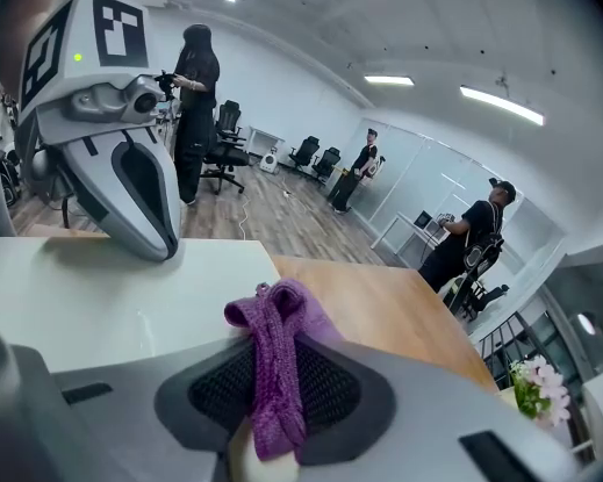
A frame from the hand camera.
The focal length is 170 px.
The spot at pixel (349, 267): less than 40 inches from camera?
Yes
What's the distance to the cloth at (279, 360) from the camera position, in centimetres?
Depth: 8.4 centimetres.
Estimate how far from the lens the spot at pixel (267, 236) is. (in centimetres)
Roughly 169.4 centimetres from the viewpoint.
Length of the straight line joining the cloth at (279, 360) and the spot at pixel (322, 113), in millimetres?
5207 millimetres
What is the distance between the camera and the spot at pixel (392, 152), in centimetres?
It's about 371.8 centimetres away.
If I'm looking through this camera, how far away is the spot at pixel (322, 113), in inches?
It's about 158.2 inches away.
